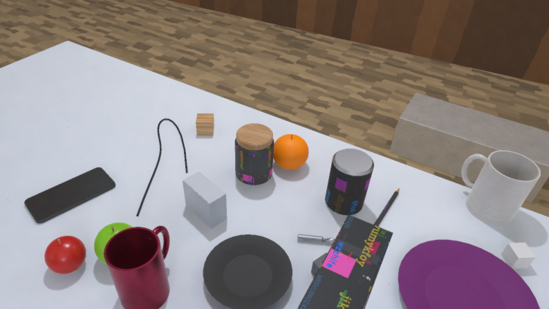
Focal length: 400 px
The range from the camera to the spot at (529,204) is 1.77 m.
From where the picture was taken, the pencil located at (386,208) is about 0.78 m away.
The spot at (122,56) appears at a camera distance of 2.66 m.
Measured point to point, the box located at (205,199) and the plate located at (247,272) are 0.14 m apart.
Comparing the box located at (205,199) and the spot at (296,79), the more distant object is the spot at (296,79).
